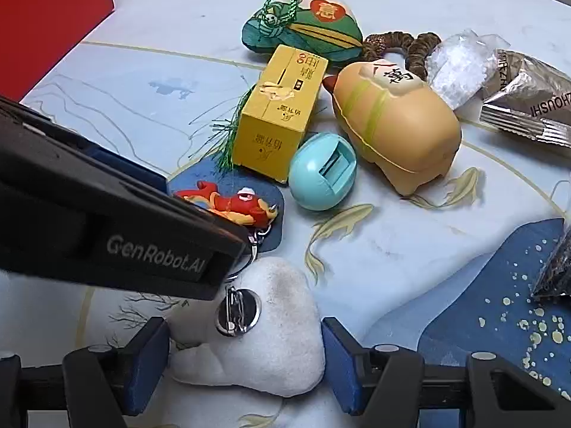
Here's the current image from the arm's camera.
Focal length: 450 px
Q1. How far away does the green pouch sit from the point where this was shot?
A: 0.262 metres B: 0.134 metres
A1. A

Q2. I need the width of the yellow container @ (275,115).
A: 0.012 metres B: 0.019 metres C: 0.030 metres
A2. C

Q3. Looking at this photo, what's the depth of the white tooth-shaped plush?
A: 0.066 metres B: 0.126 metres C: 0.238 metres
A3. B

